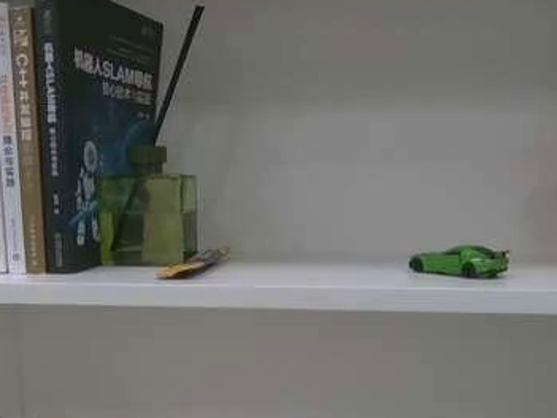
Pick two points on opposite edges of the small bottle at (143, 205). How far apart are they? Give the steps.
Actual size ≈ 9.6 cm
Endpoints: (99, 205), (195, 205)
Apparent size = 195 - 99 = 96 px
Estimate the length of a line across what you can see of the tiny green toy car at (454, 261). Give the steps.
Actual size ≈ 7.8 cm
Endpoints: (410, 261), (507, 261)
Apparent size = 507 - 410 = 97 px
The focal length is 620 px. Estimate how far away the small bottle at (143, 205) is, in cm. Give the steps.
Depth = focal length · actual size / apparent size = 620 · 9.6 / 96 = 62.0 cm
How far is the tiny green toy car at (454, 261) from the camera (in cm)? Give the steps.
Depth = focal length · actual size / apparent size = 620 · 7.8 / 97 = 49.9 cm
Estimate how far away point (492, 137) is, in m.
0.649
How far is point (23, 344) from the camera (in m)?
0.803
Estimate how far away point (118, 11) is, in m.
0.615
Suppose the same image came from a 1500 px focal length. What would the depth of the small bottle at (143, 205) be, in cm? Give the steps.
Depth = focal length · actual size / apparent size = 1500 · 9.6 / 96 = 150.0 cm
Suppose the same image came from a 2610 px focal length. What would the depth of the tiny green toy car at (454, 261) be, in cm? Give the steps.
Depth = focal length · actual size / apparent size = 2610 · 7.8 / 97 = 209.9 cm
